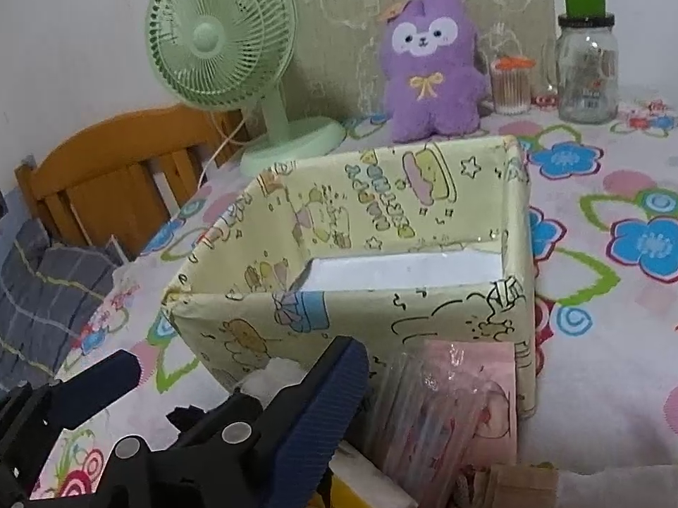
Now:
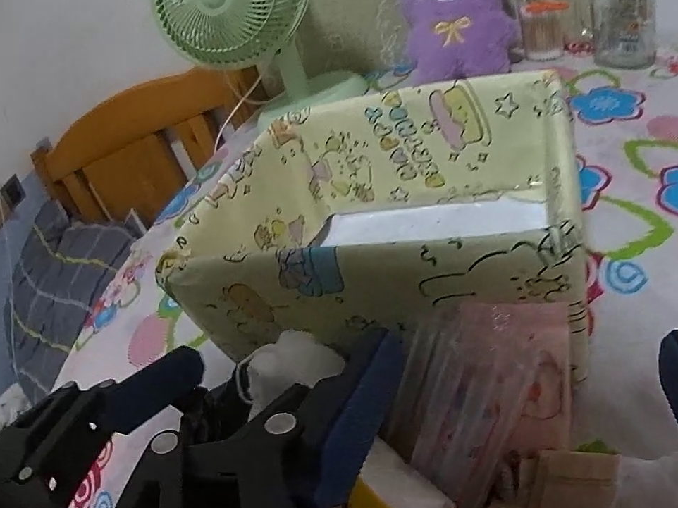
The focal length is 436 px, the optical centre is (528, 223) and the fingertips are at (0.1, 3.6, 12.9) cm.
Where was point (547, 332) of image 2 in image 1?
[495, 366]
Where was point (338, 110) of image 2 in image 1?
[321, 165]
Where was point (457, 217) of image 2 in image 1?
[424, 265]
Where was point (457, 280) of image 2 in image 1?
[422, 322]
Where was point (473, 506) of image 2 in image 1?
out of view
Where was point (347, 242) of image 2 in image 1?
[332, 287]
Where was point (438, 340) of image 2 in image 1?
[406, 370]
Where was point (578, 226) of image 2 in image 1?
[521, 280]
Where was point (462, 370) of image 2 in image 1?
[424, 394]
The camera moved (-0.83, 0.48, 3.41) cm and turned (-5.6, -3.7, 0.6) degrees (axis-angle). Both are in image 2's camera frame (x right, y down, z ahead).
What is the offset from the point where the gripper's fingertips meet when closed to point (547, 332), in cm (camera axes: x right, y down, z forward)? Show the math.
Match in image 1: (495, 366)
Lens distortion: small
Corrected for the turn = (495, 366) rotated by (5.6, 3.7, -0.6) degrees = (525, 320)
Shift in x = 525 − 547 = -22 px
Pixels from centre = 525 − 528 = -3 px
Depth = (focal length × move right − pixels from centre × move ahead) / shift = (436 × (-0.83) − (-3) × 3.41) / (-22) = (-361.88 − (-10.23)) / (-22) = -351.65 / (-22) = 16.0 cm
Right of the camera = (x − centre x) × depth / focal length = (547 − 528) × 16.0 / 436 = 0.7 cm
Down from the camera = (y − centre y) × depth / focal length = (332 − 223) × 16.0 / 436 = 4.0 cm
From the fingertips = (right, down, depth) − fingertips = (0.7, 4.0, 16.0) − (0.1, 3.6, 12.9) = (0.6, 0.4, 3.1) cm
Between the fingers? no
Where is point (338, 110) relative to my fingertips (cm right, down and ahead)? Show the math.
Match in image 1: (321, 165)
Lens distortion: too large to triangulate
Estimated depth ≈ 26.1 cm
Right of the camera ≈ -12.5 cm
Down from the camera ≈ -7.5 cm
From the fingertips = (right, down, depth) − fingertips = (-12.5, -7.5, 26.1) − (0.1, 3.6, 12.9) = (-12.6, -11.1, 13.2) cm
Between the fingers? no
